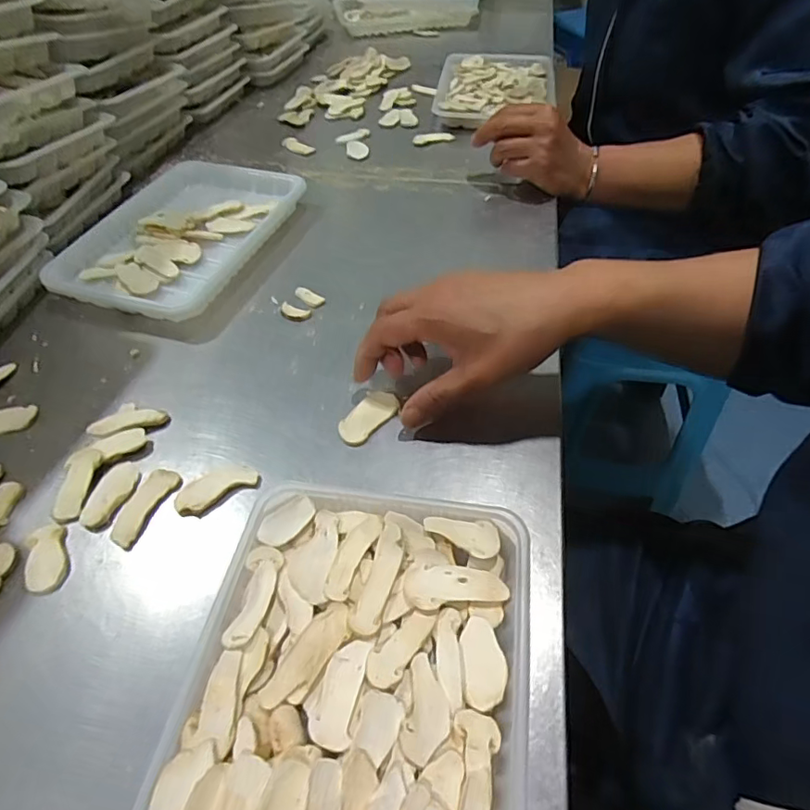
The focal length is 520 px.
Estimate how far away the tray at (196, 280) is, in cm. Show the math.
Edge pixels: (40, 280), (305, 182)
Real size ~ 28.4 cm
Size in pixels = sqrt((305 - 40)**2 + (280 - 182)**2) = 283 px
Distance from the camera = focal length * real size / size in pixels = 520 * 28.4 / 283 = 52.2 cm
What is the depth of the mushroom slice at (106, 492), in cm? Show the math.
Edge pixels: (134, 463), (84, 527)
Real size ~ 5.3 cm
Size in pixels = sqrt((134 - 84)**2 + (527 - 463)**2) = 81 px
Distance from the camera = focal length * real size / size in pixels = 520 * 5.3 / 81 = 34.0 cm
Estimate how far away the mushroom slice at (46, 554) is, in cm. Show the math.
Edge pixels: (47, 525), (47, 593)
Real size ~ 4.2 cm
Size in pixels = 593 - 525 = 68 px
Distance from the camera = focal length * real size / size in pixels = 520 * 4.2 / 68 = 32.1 cm
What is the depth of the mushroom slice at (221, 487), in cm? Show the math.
Edge pixels: (176, 511), (255, 470)
Real size ~ 5.8 cm
Size in pixels = sqrt((255 - 176)**2 + (511 - 470)**2) = 89 px
Distance from the camera = focal length * real size / size in pixels = 520 * 5.8 / 89 = 33.9 cm
